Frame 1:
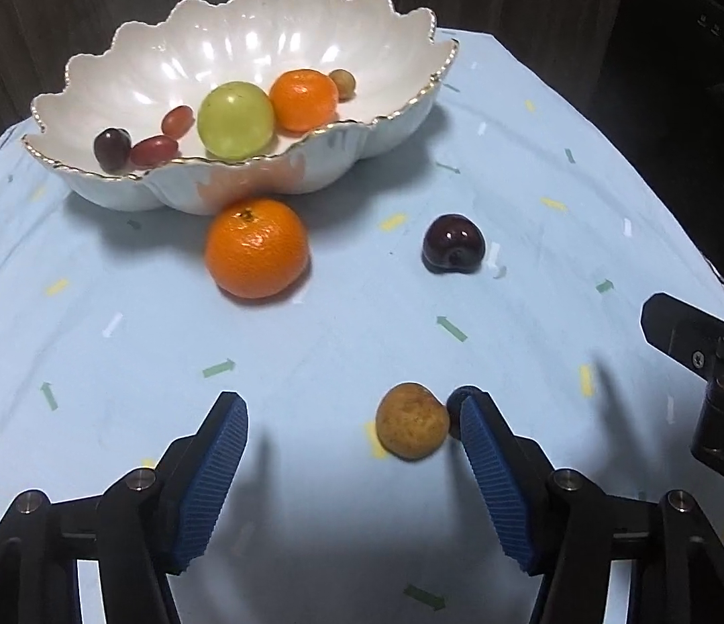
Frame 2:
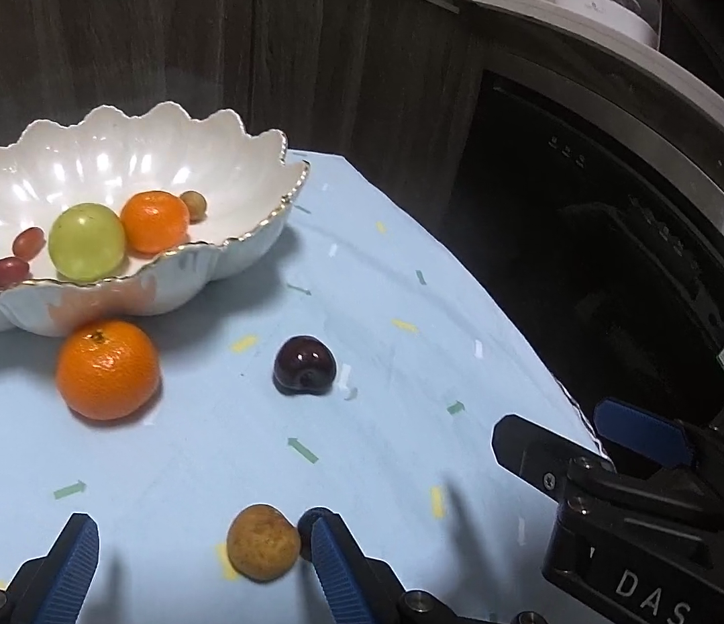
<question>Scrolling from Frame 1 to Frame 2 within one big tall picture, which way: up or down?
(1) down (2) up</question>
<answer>2</answer>
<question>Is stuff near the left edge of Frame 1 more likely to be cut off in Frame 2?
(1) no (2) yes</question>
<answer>2</answer>
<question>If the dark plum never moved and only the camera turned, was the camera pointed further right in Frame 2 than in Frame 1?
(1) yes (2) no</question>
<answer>1</answer>
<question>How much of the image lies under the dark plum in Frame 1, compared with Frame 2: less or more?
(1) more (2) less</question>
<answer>1</answer>
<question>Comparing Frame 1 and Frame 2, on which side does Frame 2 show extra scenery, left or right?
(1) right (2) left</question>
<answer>1</answer>
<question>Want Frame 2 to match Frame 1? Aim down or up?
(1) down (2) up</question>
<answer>1</answer>
